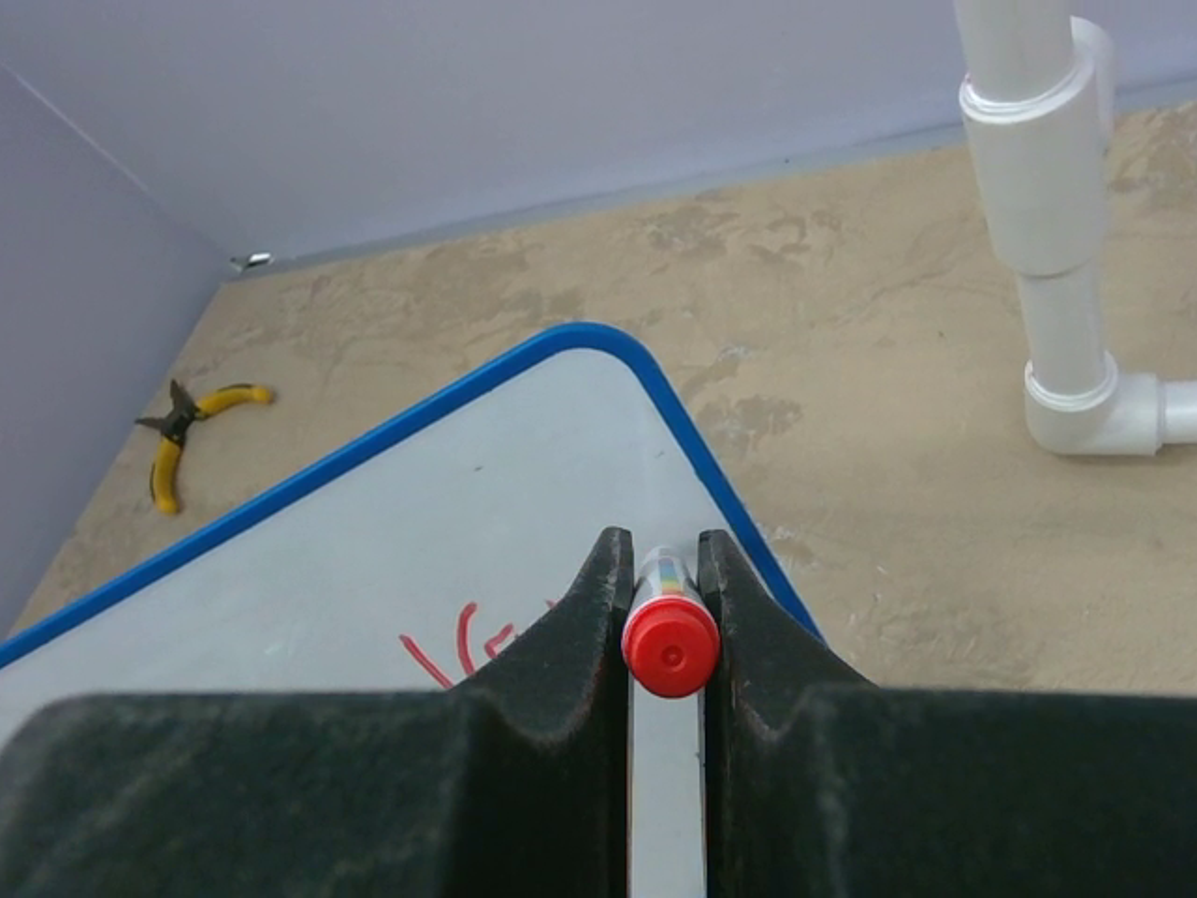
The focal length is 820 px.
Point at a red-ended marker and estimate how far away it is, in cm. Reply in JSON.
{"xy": [670, 627], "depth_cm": 9.4}
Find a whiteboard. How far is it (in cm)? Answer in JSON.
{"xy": [373, 575], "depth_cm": 21.5}
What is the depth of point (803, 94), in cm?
49.8
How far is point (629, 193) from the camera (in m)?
0.585
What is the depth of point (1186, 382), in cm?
31.2
